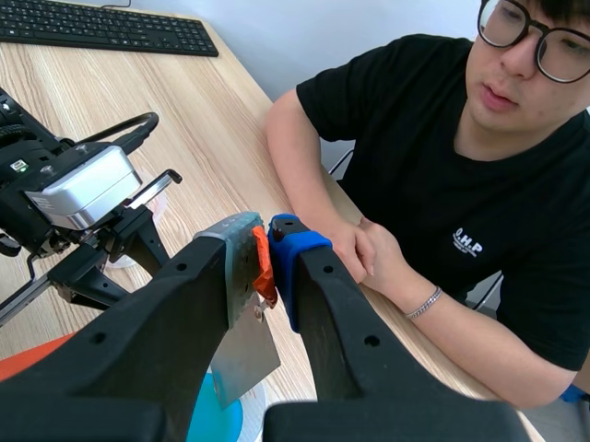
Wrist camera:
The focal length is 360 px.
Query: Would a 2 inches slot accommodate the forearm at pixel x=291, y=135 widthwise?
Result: no
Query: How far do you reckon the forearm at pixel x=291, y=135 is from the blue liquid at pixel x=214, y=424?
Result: It's about 16.9 inches.
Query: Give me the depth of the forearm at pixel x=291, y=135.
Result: 23.7 inches, roughly.
